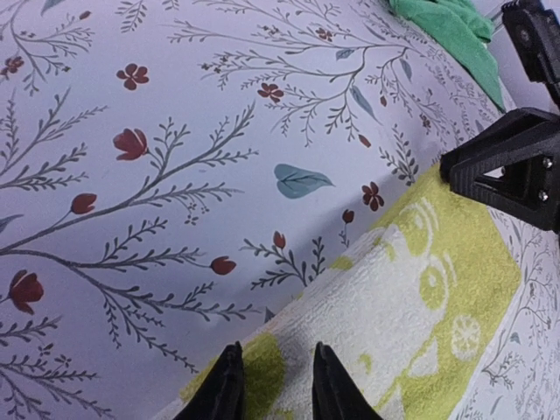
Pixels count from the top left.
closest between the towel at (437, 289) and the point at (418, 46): The towel at (437, 289)
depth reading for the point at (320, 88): 0.175 metres
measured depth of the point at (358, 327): 0.112 metres
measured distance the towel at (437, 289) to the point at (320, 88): 0.137 metres
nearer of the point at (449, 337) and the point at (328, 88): The point at (449, 337)
